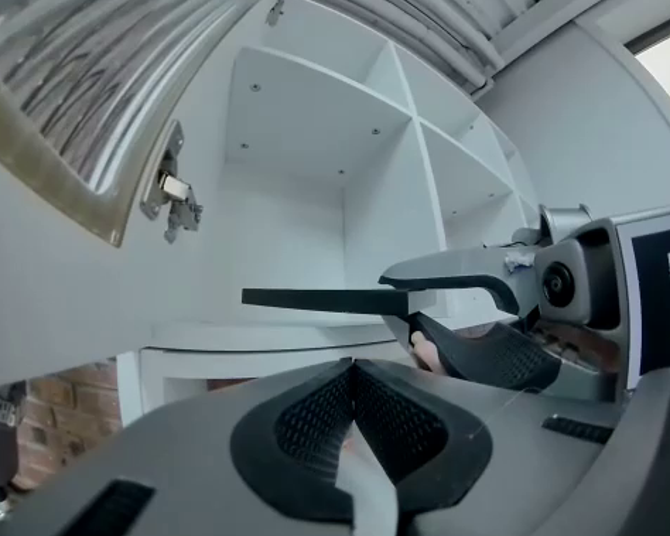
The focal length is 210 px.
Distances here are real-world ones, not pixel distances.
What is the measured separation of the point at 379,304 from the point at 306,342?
64 millimetres

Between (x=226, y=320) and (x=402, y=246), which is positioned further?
(x=226, y=320)

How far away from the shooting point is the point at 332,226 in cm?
46.3

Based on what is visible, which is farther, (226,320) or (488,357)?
(226,320)

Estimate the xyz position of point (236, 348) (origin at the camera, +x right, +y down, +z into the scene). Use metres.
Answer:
(-0.064, 0.052, 0.129)

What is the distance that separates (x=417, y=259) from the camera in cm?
13.5

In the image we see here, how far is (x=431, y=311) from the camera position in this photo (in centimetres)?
23.4

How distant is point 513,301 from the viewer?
10.3 centimetres

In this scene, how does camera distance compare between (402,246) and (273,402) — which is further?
(402,246)

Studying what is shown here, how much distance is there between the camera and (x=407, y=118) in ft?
0.94

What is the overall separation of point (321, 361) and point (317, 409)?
0.07 m

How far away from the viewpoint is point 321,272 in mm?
435

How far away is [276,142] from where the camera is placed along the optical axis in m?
0.34

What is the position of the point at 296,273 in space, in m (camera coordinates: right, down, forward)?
(-0.076, 0.011, 0.413)

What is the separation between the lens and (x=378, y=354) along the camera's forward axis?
17.2cm

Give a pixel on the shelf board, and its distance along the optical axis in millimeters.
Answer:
(249,334), 134 millimeters

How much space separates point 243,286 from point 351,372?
1.057 feet

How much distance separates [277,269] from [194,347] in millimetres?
287
